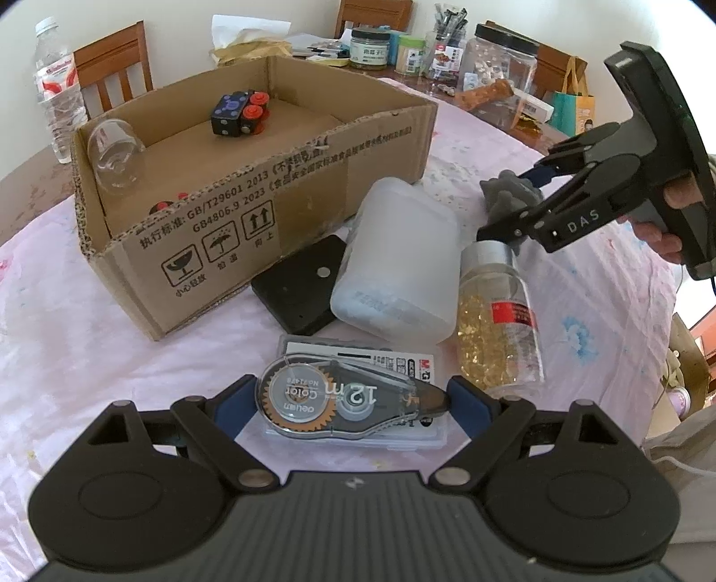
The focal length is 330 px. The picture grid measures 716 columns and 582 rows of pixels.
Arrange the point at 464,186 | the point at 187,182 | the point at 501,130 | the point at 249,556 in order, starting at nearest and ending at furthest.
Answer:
the point at 249,556 → the point at 187,182 → the point at 464,186 → the point at 501,130

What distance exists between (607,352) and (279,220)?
0.801 ft

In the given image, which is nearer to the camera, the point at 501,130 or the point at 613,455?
the point at 613,455

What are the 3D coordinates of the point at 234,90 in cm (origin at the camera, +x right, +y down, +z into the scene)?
(-14.1, -24.9, 32.0)

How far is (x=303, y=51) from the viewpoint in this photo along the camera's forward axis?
55.0 centimetres

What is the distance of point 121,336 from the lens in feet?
0.556

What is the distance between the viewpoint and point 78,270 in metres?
0.196

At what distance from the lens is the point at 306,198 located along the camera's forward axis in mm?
188

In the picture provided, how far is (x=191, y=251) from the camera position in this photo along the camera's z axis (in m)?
0.150

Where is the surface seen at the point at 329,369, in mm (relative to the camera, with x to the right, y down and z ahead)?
(-11, 30, 143)

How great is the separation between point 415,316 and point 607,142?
202 millimetres

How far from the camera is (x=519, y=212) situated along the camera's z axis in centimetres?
19.6

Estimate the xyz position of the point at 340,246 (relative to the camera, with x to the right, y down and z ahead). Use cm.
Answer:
(-0.9, -3.5, 21.6)

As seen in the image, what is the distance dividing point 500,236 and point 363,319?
0.116m

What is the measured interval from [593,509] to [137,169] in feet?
1.091

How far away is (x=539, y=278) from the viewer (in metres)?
0.225

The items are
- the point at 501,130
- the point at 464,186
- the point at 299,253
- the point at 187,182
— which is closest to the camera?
the point at 299,253

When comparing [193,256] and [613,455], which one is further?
[193,256]

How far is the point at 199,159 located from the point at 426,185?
0.211 meters

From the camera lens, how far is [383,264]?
155mm

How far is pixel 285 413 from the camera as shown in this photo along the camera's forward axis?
0.133 metres

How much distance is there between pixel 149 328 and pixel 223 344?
0.044 meters

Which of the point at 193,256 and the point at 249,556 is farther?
the point at 193,256
